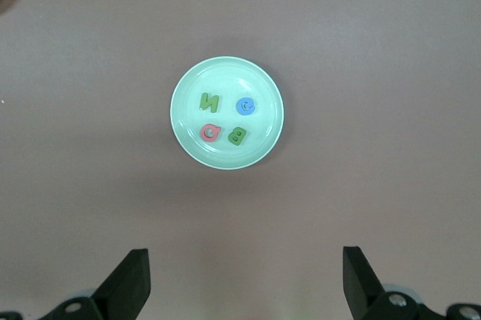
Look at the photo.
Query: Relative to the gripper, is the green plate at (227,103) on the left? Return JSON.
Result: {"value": true}
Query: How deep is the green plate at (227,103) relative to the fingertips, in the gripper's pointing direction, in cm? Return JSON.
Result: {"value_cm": 43.8}
